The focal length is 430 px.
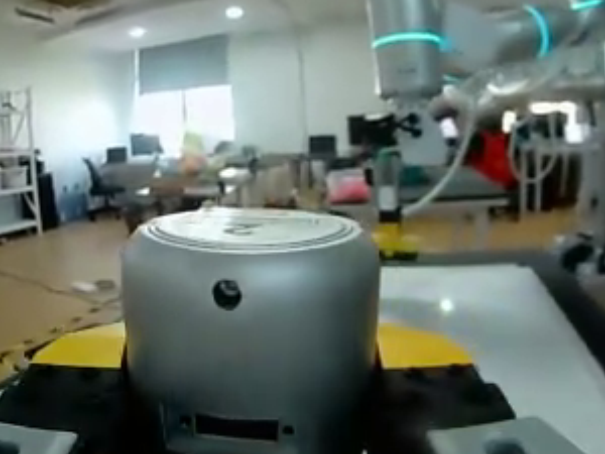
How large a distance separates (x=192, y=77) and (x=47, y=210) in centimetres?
261.5

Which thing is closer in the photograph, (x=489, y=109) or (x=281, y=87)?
(x=489, y=109)

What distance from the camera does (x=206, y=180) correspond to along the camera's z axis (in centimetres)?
233.2

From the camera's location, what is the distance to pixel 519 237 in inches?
135.93

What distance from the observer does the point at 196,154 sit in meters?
2.396

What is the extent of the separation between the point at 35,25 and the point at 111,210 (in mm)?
2819

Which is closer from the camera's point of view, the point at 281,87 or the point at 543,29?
the point at 543,29

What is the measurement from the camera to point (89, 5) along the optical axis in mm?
3717

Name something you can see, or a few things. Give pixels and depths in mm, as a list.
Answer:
- probe (253, 352): 72 mm

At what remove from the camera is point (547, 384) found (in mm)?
358

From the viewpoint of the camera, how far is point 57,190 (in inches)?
195.84

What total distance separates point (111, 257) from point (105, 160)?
2602 mm

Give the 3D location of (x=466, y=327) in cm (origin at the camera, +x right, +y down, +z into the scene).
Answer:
(21.0, 13.5, 51.2)

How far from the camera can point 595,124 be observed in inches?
73.06

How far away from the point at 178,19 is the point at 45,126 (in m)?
2.243

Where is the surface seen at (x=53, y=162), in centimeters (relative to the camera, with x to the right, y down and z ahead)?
(-324.5, -73.6, 487.2)

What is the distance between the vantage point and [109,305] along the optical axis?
2.569m

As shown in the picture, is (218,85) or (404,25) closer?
(404,25)
